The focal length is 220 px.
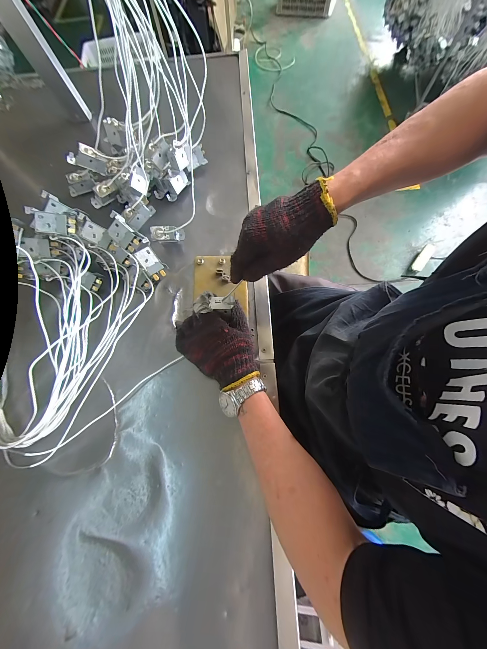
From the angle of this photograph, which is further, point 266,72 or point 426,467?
point 266,72

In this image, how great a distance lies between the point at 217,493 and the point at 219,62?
0.985m

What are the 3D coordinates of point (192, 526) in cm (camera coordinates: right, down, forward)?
(-6.8, 27.1, 29.9)

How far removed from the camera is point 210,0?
1.378 meters

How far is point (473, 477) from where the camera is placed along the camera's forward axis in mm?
141

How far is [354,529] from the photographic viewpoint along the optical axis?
214 mm

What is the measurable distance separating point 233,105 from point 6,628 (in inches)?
39.44

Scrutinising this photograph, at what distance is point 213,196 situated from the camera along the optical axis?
18.89 inches

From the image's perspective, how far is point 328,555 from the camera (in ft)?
0.634

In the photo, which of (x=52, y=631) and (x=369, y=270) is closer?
(x=52, y=631)

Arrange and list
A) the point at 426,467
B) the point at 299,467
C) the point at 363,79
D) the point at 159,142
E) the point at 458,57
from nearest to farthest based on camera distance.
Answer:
the point at 426,467, the point at 299,467, the point at 159,142, the point at 458,57, the point at 363,79

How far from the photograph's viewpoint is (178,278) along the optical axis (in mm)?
426

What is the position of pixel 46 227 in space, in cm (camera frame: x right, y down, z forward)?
(-30.2, -14.8, 34.0)

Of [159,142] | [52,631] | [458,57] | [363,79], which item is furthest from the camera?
[363,79]

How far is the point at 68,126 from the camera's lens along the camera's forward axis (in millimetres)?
592

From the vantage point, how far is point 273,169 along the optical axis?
1418 millimetres

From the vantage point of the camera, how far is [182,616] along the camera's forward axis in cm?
27.8

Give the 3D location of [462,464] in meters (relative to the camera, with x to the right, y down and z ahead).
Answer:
(0.146, 0.093, 0.148)

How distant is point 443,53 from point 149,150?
5.454 ft

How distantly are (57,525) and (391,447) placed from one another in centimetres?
43.7

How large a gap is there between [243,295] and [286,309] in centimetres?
14.7

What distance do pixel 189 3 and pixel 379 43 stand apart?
1310mm

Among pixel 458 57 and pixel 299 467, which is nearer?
pixel 299 467
